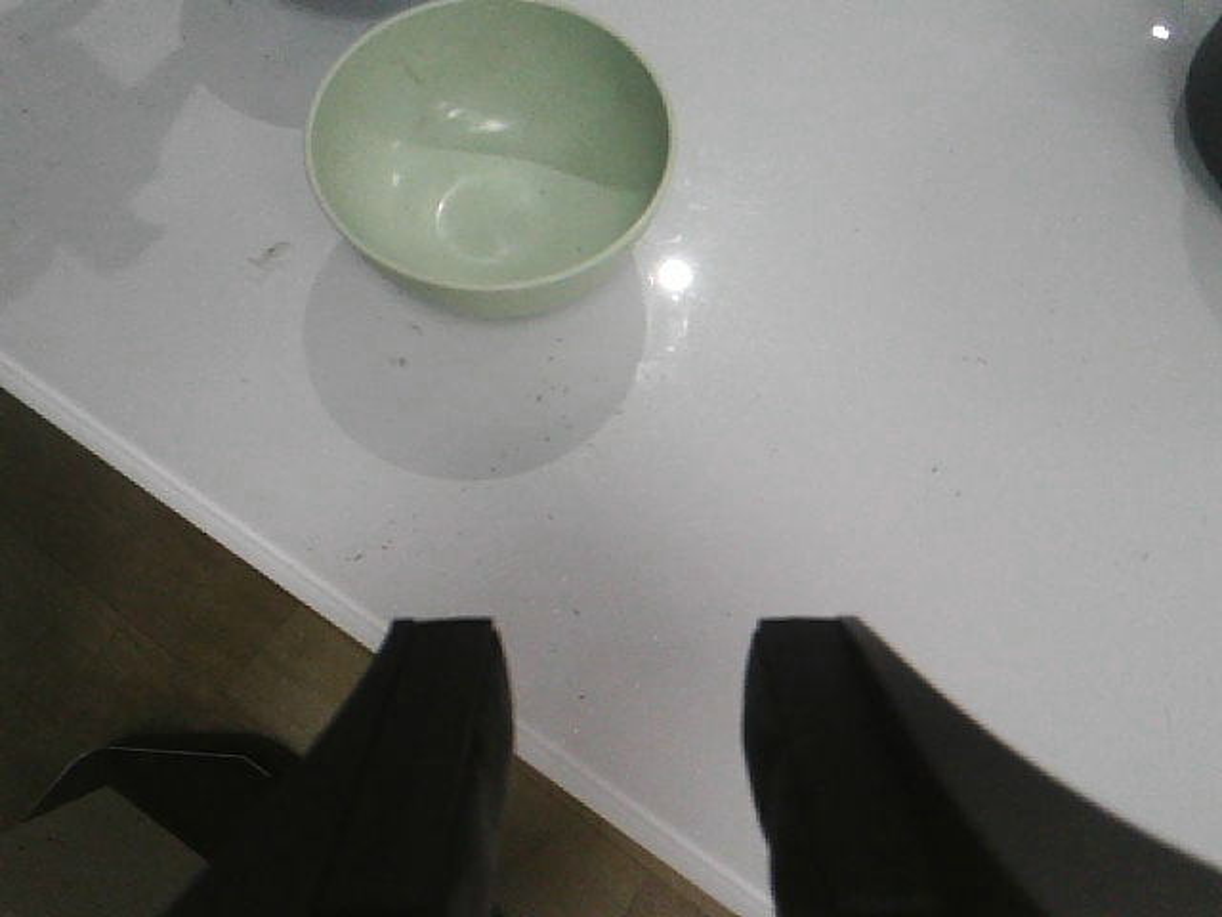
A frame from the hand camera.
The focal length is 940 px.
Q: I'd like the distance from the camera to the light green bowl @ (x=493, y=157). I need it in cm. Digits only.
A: 39.8
